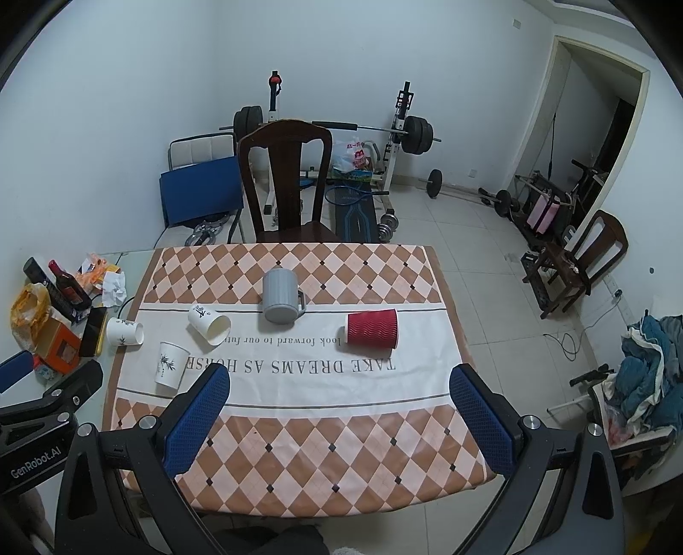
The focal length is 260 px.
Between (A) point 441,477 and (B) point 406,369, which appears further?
(B) point 406,369

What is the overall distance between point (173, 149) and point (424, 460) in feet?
5.405

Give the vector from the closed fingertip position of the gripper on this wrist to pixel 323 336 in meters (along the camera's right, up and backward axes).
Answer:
(-0.036, -0.066, -0.435)

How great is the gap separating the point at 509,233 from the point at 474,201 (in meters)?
0.542

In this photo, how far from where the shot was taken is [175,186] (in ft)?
3.541

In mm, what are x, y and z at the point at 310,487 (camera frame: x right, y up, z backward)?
(-52, -350, -365)

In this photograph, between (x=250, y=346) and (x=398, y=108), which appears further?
(x=398, y=108)

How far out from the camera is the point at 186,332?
0.525m

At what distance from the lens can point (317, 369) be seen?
51.5 centimetres

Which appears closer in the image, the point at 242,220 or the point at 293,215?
the point at 293,215

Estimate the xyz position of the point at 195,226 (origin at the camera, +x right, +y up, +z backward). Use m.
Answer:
(-0.749, 0.323, -1.185)

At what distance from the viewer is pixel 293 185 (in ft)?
3.616

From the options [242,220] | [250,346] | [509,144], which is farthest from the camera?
[509,144]

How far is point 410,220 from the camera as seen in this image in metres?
2.067

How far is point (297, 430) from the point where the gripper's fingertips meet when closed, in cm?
38.7

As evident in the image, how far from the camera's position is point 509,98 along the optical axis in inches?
63.10

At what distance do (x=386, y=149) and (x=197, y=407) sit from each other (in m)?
2.282

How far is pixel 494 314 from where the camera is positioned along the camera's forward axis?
1.534 metres

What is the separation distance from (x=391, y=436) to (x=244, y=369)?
12.66 inches

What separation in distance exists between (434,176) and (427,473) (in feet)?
8.106

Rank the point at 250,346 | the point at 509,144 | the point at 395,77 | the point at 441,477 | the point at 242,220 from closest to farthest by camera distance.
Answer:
the point at 441,477 < the point at 250,346 < the point at 242,220 < the point at 395,77 < the point at 509,144

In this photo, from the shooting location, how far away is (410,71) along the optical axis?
1524 millimetres

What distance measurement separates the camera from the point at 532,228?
2.114 m

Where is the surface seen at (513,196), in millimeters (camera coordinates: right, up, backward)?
(2043, 1089, -2467)

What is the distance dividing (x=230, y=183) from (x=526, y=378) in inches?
79.70

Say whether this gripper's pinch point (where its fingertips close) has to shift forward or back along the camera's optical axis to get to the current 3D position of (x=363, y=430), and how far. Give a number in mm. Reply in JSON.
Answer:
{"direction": "forward", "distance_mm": 315}

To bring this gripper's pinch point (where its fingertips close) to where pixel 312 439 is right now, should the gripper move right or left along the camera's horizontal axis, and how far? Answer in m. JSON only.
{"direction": "left", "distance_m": 0.051}
